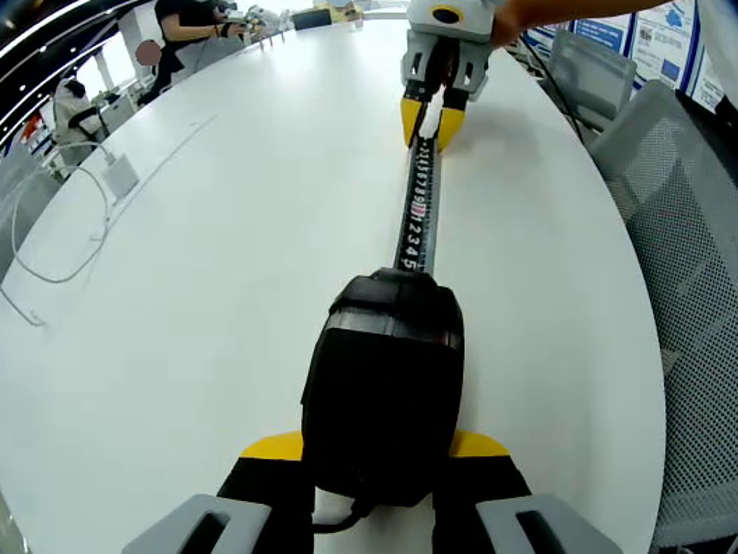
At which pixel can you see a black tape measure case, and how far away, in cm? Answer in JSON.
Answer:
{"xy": [384, 383], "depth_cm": 6.9}

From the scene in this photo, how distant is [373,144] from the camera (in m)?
0.297

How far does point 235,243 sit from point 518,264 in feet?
0.736

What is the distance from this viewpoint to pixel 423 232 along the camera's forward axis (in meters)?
0.210

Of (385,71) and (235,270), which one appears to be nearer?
(235,270)

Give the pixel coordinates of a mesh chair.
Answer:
(727, 318)

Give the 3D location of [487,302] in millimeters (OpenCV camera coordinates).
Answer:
(78, 16, 184)

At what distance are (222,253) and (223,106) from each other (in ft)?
1.382

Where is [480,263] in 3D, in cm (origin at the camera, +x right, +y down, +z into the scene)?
(7.9, -1.1, 20.1)

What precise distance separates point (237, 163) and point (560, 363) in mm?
365

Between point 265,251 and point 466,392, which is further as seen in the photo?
point 265,251

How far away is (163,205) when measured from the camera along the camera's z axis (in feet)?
0.924

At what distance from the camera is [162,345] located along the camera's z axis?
0.596 feet

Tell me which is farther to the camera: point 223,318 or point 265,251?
point 265,251

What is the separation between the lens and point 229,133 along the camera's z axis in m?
0.366

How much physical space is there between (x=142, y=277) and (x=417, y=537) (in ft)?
0.975

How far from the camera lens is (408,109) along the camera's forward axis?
10.08 inches

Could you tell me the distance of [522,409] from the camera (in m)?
0.144

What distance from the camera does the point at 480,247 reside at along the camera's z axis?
20.8 centimetres
